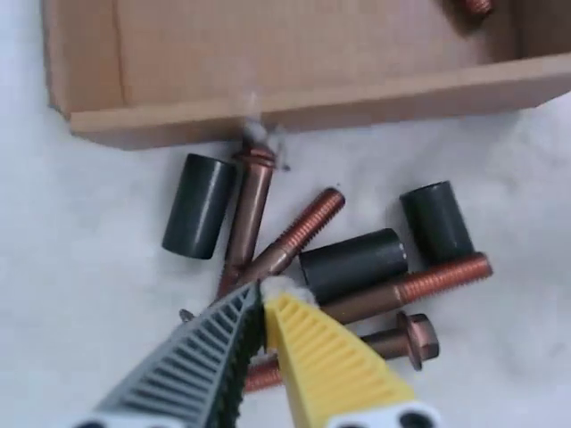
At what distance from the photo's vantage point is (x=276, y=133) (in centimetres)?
14.8

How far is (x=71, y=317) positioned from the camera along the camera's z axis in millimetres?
155

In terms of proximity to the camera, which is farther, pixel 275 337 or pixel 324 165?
pixel 324 165

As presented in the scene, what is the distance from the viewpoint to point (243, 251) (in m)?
0.147

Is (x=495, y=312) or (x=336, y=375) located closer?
(x=336, y=375)

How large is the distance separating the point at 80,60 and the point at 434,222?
0.127 m

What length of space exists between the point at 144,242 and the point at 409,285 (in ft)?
0.332

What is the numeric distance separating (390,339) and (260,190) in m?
0.072

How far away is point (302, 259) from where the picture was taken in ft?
0.475

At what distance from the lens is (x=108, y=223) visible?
15.8 cm

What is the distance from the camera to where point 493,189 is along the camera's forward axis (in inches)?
6.45

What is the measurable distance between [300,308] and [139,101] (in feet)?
0.341

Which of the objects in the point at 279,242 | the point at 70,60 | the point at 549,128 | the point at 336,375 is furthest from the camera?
the point at 549,128

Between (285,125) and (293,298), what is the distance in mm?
60

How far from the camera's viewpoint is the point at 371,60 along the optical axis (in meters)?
0.164

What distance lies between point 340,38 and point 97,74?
0.093 metres

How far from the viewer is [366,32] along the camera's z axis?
16.5 centimetres

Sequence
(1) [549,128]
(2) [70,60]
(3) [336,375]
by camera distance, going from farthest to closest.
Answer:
(1) [549,128]
(2) [70,60]
(3) [336,375]

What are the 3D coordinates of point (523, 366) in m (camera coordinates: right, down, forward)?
(0.094, 0.060, 0.160)

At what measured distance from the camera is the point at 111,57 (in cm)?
14.5

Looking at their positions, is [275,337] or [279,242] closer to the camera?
[275,337]

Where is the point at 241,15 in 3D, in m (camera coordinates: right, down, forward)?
(-0.018, -0.081, 0.164)

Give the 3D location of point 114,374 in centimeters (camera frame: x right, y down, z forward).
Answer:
(-6.6, 6.1, 15.5)
